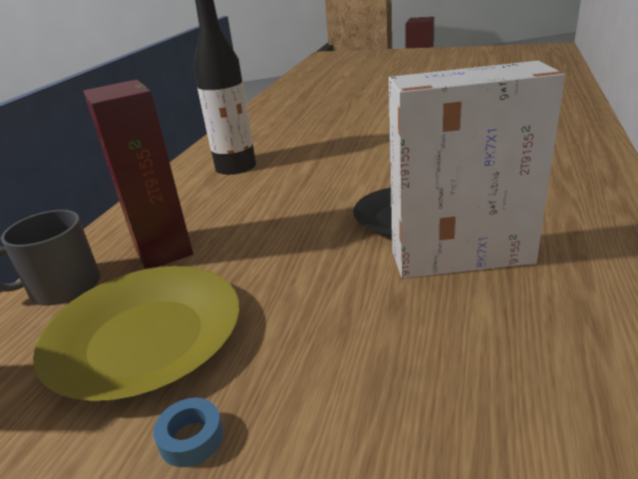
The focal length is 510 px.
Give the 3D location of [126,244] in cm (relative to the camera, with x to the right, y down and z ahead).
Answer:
(-27.5, 0.8, 73.3)

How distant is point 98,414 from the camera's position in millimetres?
469

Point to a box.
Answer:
[141,171]

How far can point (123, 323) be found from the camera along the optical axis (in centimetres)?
57.3

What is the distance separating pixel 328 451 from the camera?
41.4 centimetres

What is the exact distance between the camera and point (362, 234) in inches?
27.50

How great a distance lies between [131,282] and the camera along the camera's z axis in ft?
2.023

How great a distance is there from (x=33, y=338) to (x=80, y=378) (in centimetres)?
11.8

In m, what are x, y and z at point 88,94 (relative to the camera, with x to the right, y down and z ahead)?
(-0.265, -0.167, 0.592)

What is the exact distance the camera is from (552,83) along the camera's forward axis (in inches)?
19.49

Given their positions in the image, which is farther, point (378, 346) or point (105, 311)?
point (105, 311)

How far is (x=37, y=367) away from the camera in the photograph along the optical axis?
496mm

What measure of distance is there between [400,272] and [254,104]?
2.663 feet

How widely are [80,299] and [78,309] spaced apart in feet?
0.046

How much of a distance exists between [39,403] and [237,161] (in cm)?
52.3

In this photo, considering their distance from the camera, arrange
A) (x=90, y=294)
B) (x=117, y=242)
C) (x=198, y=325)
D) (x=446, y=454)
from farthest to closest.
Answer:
(x=117, y=242)
(x=90, y=294)
(x=198, y=325)
(x=446, y=454)

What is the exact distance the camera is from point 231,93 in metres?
0.847

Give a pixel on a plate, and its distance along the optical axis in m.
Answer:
[136, 333], 0.556 m

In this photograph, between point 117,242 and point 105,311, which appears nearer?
point 105,311
